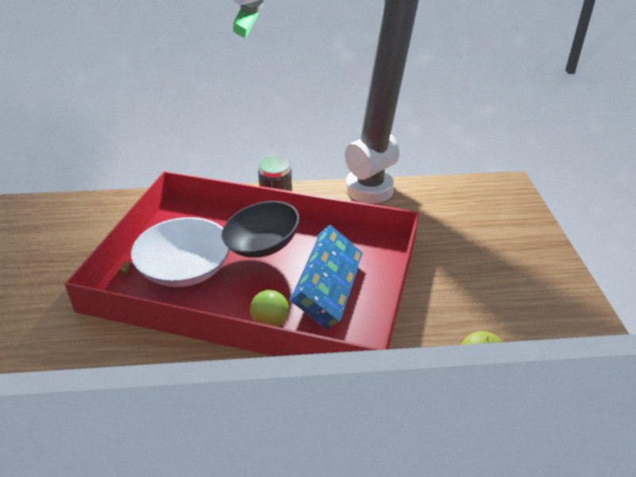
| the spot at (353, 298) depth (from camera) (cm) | 119.1 |
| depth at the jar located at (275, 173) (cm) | 137.3 |
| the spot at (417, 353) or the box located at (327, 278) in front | spot at (417, 353) |
